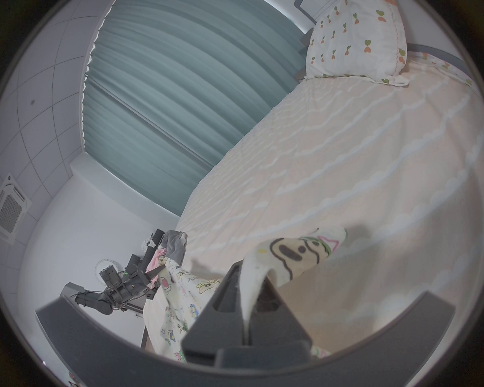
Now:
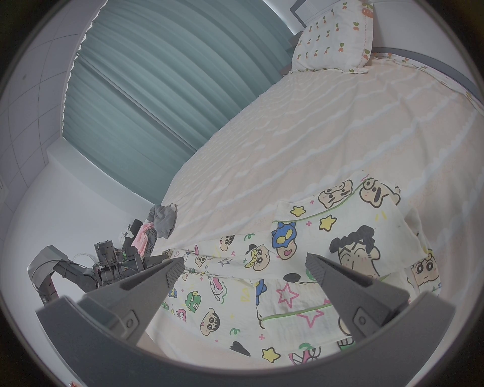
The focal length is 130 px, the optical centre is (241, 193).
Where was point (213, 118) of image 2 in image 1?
[227, 133]
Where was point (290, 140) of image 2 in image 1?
[294, 212]
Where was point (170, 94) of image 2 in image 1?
[181, 111]
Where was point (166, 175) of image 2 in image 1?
[185, 189]
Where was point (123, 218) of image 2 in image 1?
[146, 228]
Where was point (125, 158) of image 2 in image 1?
[145, 173]
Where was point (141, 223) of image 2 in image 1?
[161, 235]
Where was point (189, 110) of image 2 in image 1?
[202, 126]
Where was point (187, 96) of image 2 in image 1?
[198, 112]
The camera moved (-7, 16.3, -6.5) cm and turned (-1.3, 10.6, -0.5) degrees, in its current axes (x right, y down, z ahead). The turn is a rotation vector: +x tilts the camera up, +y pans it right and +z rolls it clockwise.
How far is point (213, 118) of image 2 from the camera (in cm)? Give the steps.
Match in image 1: (227, 133)
Lens distortion: too large to triangulate
Depth by eye ≈ 131.6 cm
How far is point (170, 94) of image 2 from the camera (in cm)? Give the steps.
Match in image 1: (181, 111)
Lens distortion: too large to triangulate
Depth by eye ≈ 108.1 cm
